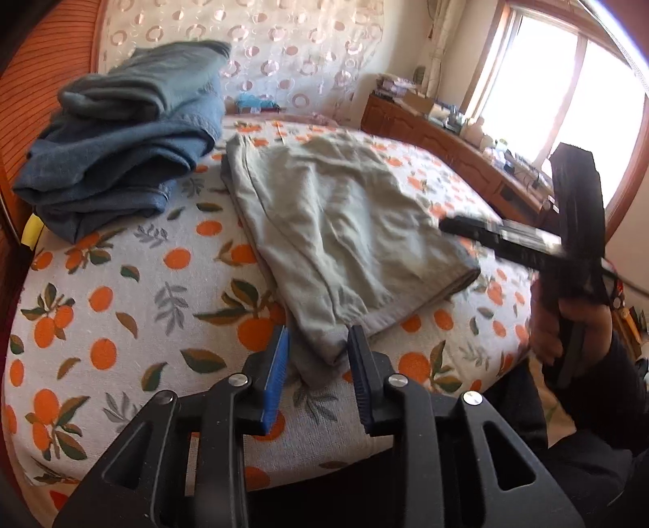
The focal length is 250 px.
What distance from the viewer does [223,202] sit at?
215mm

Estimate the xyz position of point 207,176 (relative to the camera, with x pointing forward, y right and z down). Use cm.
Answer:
(23.7, -11.8, -10.3)

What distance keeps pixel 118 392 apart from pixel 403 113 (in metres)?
2.167

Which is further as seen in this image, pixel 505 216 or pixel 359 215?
pixel 505 216

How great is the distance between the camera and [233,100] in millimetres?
1570

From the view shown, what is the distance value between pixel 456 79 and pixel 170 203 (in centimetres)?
239.0

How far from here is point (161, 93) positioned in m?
0.114

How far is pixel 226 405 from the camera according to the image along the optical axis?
0.063 metres

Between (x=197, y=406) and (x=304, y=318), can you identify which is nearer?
(x=197, y=406)

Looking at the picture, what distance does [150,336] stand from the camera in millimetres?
122

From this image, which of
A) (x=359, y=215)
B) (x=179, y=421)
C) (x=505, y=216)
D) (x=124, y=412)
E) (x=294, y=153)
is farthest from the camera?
(x=505, y=216)

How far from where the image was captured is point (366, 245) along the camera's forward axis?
0.659 feet

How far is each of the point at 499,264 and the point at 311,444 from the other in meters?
0.322

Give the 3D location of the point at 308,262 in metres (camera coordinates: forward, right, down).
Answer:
(0.166, -0.007, -0.007)

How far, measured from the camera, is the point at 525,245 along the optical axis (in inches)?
5.09

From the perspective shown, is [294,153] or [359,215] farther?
[294,153]

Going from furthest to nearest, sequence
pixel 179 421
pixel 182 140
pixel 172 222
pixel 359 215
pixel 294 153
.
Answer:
pixel 294 153 > pixel 359 215 > pixel 172 222 > pixel 182 140 > pixel 179 421

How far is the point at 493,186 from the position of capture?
3.692 ft

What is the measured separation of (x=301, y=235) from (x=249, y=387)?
0.405ft

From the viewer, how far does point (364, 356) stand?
9.2 cm

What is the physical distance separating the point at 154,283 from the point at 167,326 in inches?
1.39

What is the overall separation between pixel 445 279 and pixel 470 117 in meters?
2.086

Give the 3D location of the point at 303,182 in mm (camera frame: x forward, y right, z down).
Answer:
(224, -14, -84)
